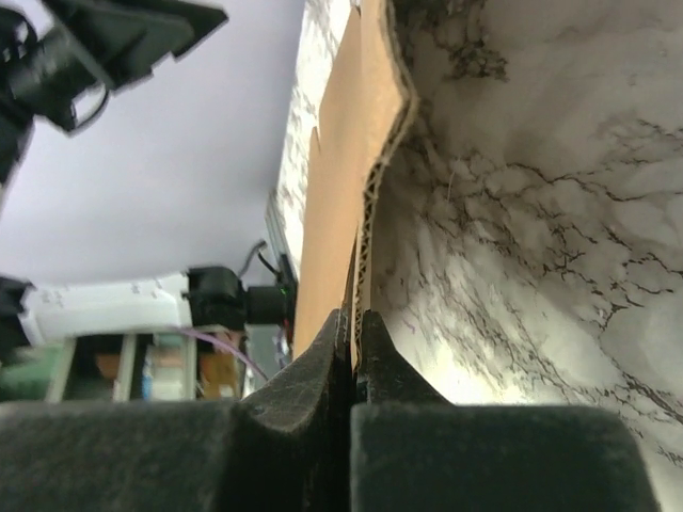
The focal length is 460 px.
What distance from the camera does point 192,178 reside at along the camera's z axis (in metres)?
0.870

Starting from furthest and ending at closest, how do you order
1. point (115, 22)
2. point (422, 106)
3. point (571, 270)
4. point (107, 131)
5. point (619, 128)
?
point (107, 131) → point (115, 22) → point (422, 106) → point (571, 270) → point (619, 128)

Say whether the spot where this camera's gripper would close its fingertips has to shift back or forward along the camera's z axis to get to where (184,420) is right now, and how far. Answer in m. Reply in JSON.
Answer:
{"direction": "back", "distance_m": 0.116}

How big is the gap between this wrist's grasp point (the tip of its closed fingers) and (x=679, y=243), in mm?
114

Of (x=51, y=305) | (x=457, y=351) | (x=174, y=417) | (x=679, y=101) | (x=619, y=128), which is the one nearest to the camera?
(x=174, y=417)

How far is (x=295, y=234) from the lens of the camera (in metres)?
0.714

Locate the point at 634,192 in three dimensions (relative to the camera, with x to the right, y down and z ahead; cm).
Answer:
(11.3, -2.4, 16.9)

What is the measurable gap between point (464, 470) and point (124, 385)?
3.014 m

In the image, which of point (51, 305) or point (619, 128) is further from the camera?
point (51, 305)

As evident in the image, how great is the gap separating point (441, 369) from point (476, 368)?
0.134 feet

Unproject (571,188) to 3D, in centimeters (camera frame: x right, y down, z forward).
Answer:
(10.3, -3.0, 19.9)

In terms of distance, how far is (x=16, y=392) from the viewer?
103.85 inches

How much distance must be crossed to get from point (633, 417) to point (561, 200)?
9.6 centimetres

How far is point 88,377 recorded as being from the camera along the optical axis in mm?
2742

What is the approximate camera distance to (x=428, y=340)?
1.046 ft

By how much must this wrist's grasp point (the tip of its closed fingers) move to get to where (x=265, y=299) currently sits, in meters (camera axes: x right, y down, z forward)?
(-0.117, 0.044, 0.542)

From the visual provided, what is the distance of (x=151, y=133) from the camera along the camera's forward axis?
80.4 centimetres

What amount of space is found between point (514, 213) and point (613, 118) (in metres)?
0.068

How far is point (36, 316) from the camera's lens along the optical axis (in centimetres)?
59.4

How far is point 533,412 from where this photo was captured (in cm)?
3.2

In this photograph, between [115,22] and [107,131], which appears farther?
[107,131]

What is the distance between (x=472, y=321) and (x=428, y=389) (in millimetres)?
196

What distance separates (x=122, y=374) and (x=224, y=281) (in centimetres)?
240.3

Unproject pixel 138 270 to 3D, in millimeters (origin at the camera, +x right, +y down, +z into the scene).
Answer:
(-403, 29, 955)

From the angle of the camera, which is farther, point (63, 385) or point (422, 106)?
point (63, 385)

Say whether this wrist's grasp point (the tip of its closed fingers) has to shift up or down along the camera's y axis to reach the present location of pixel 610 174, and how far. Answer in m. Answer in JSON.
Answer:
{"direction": "up", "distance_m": 0.053}

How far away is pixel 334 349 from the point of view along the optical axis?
0.105 m
